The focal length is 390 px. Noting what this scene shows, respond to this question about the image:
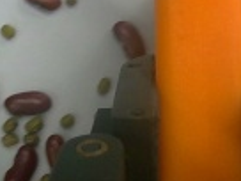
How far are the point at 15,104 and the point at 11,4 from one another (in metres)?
0.036

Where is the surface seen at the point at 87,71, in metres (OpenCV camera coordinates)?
(-0.012, -0.007, 0.144)

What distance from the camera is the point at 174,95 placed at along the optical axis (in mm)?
72

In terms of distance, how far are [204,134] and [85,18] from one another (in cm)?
8.9

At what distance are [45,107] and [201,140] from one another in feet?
0.258

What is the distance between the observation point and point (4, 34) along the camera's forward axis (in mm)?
140

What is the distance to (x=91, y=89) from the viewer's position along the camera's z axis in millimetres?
143

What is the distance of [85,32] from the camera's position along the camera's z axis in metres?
0.147

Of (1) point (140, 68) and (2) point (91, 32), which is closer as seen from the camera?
(1) point (140, 68)

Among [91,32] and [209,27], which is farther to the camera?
[91,32]

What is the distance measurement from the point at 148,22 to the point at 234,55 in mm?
83

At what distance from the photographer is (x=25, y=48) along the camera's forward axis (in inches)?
5.58

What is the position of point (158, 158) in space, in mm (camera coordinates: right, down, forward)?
(7, 13, 73)

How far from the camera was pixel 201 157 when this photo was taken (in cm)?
7.1

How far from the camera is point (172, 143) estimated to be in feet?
0.236

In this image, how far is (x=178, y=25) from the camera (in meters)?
0.073
